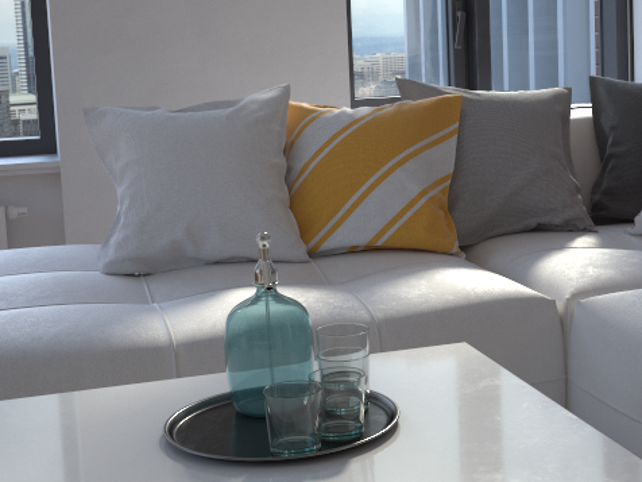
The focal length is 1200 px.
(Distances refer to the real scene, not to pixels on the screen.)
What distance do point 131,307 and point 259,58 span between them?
5.69ft

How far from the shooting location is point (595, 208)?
3.38m

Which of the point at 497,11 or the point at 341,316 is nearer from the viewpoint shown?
the point at 341,316

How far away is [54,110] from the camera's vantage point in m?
4.30

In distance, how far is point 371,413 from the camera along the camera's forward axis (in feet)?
5.71

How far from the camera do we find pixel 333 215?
3.05 meters

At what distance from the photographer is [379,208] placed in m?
3.02

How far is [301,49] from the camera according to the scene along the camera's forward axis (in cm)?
420

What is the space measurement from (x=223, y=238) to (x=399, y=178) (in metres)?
0.47

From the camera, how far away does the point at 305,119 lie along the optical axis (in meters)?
3.19

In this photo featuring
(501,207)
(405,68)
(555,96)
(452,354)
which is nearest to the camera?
(452,354)

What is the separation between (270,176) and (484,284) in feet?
2.28

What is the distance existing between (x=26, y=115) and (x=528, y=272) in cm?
232

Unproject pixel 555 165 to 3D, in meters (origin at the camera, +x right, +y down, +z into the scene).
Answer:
(0.64, -0.21, 3.22)

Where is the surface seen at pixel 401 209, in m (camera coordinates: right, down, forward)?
(0.20, -0.08, 3.02)

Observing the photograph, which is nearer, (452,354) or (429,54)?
(452,354)

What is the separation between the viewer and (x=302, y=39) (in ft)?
13.8

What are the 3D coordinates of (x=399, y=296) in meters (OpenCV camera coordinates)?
(0.17, 0.12, 2.59)

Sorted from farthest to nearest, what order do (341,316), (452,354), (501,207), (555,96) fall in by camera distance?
(555,96) > (501,207) > (341,316) > (452,354)

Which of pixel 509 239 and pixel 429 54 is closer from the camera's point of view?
pixel 509 239

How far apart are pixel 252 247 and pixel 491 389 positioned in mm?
1258

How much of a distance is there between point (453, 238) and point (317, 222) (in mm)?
349

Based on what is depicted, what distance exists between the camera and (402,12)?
4.74 meters
